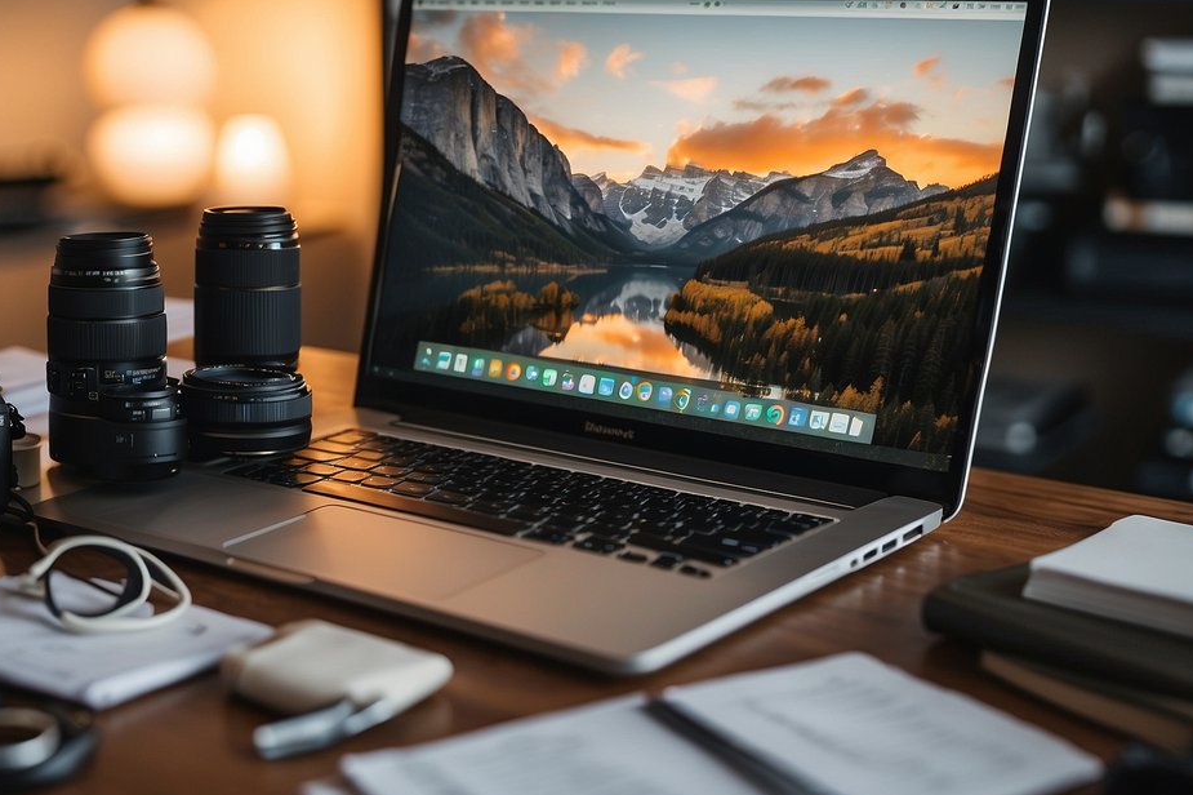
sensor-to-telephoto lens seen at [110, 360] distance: 1.107 m
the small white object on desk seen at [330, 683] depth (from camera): 0.870 m
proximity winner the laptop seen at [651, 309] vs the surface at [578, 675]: the surface at [578, 675]
